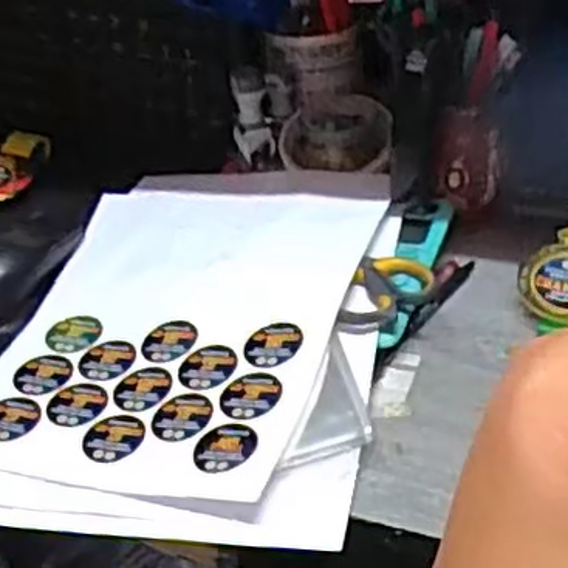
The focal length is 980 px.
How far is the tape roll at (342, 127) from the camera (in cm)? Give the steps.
Endpoints: (279, 132), (392, 132)
Real size ~ 8.3 cm
Apparent size = 392 - 279 = 113 px
Depth = focal length * real size / apparent size = 980 * 8.3 / 113 = 72.0 cm
